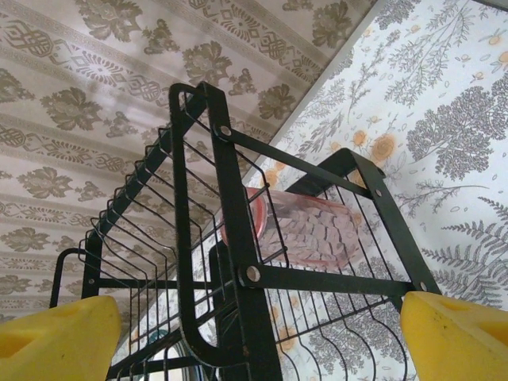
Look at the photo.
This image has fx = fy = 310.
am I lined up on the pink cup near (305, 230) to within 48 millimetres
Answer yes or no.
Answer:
no
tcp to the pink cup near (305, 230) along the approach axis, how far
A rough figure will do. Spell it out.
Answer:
one hundred ninety-four millimetres
